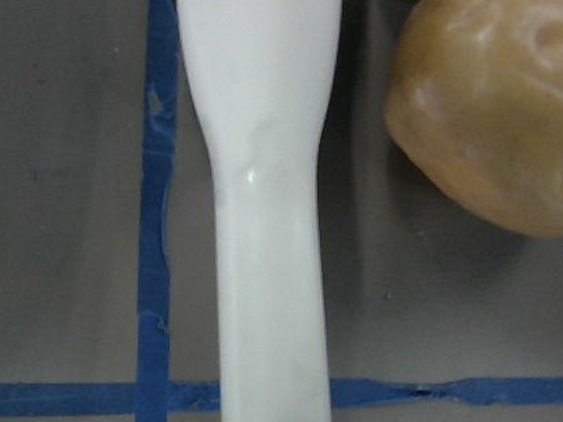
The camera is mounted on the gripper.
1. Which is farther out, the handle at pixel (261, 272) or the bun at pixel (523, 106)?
the bun
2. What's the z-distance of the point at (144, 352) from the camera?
around 20 centimeters
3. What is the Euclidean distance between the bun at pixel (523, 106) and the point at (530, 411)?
around 12 centimeters
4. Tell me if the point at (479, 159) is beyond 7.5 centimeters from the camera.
yes
